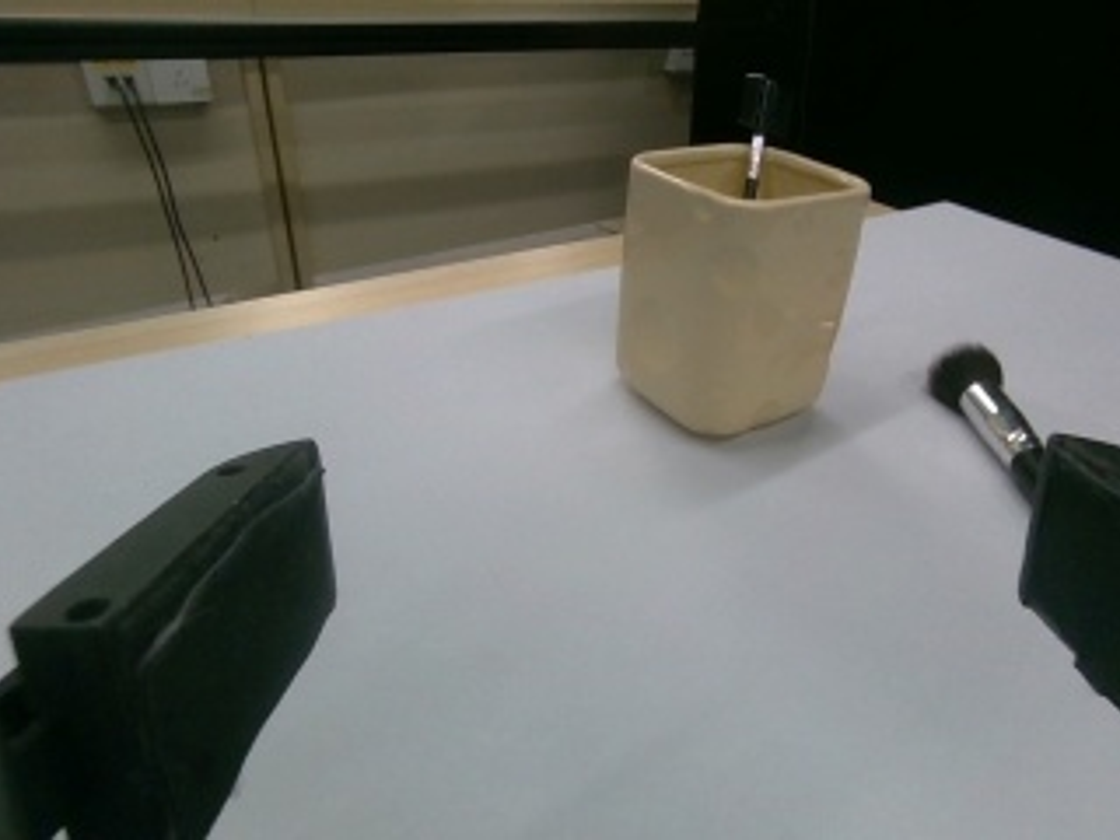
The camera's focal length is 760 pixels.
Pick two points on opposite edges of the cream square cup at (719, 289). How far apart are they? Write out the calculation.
True size ≈ 9.5 cm
Edges: (625, 275), (843, 308)
Size in the image = √((843 − 625)² + (308 − 275)²) = 220 px
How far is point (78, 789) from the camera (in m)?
0.060
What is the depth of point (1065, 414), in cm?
38.0
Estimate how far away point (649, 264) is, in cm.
32.0
